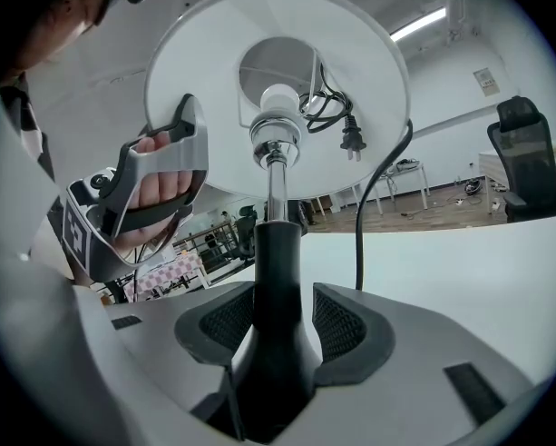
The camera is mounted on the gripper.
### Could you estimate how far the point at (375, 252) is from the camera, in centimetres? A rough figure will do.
It's about 31 cm away.

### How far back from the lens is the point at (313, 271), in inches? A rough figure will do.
14 in from the camera.

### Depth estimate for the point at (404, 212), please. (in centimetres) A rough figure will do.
Estimated at 195 cm.

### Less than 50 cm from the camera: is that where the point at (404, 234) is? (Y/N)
Y

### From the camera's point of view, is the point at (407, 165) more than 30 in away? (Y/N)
Y

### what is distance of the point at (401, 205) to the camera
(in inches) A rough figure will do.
Looks like 89 in.

